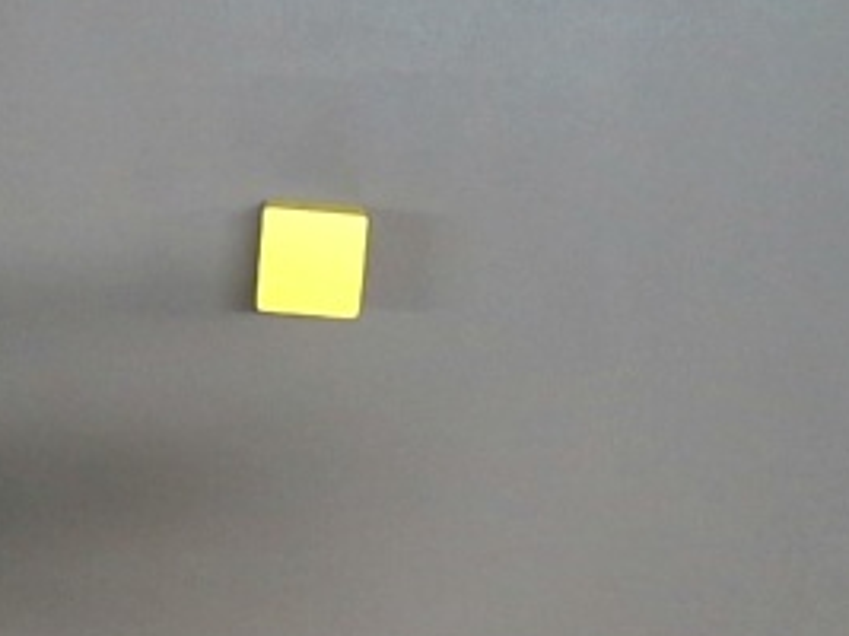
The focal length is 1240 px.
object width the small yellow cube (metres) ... 0.049
